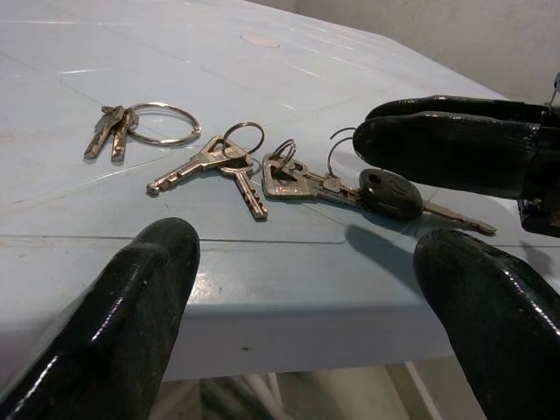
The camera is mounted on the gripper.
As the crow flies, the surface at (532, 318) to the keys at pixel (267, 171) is 12.8 cm.
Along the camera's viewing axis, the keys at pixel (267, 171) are 17.3 cm out.
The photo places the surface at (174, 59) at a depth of 28.4 cm.
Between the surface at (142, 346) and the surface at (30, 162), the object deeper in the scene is the surface at (30, 162).
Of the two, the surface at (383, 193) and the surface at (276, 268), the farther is the surface at (383, 193).
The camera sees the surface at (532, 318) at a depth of 6.3 cm.
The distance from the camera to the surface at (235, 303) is 11.2 cm.
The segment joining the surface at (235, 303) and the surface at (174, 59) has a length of 23.9 cm.
